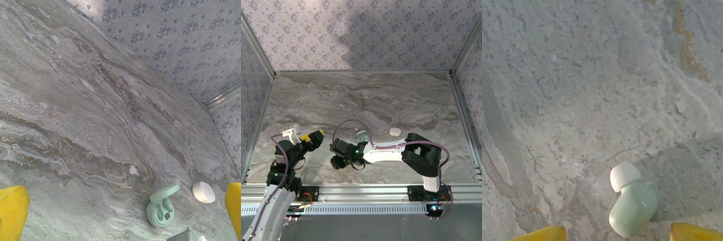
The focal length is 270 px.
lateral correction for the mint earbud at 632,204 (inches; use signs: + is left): -0.2
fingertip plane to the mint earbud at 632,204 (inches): 0.5
